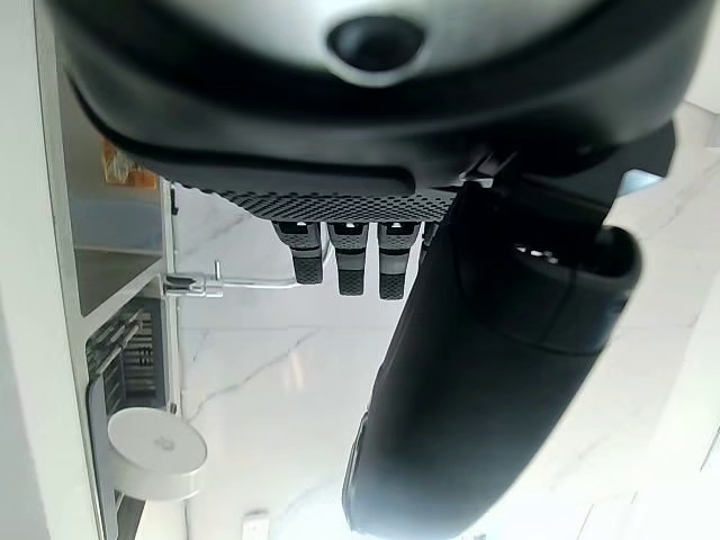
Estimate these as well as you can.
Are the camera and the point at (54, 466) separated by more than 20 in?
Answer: no
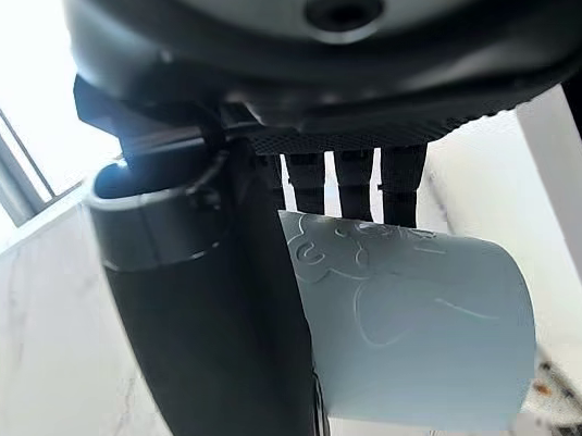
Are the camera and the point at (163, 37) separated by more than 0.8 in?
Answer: yes
